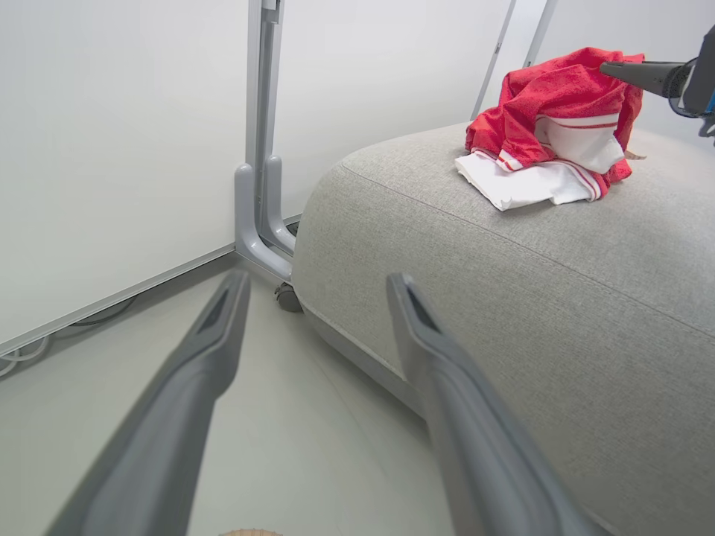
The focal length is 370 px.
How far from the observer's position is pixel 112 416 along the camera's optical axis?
47.3cm

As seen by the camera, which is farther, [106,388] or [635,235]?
[106,388]

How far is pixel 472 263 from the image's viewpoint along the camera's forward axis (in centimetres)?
36.8

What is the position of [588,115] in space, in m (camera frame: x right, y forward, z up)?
(0.225, 0.362, 0.149)

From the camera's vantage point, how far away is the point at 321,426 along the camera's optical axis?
0.524 metres

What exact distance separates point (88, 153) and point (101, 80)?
90 mm

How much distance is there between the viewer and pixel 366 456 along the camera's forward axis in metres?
0.501

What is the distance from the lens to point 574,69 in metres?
0.367

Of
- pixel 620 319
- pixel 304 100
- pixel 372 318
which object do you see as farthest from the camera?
pixel 304 100

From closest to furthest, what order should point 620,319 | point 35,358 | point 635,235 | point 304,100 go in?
point 620,319, point 635,235, point 35,358, point 304,100

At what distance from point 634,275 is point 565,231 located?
66 mm

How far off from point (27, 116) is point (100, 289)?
263mm

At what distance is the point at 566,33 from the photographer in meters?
1.159

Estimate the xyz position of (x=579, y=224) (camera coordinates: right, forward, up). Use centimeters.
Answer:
(21.4, 36.4, 4.2)

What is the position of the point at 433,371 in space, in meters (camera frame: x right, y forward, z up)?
(0.014, 0.068, -0.019)

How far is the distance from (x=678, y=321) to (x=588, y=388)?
0.088 meters

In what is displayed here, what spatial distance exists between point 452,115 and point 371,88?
532 mm

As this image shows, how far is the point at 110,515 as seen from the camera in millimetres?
47

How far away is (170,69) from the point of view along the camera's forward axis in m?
0.456

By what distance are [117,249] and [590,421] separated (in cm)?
61.6

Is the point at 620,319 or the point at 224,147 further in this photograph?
the point at 224,147

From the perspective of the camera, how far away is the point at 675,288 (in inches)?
12.28

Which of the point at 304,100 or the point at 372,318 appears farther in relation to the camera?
the point at 304,100
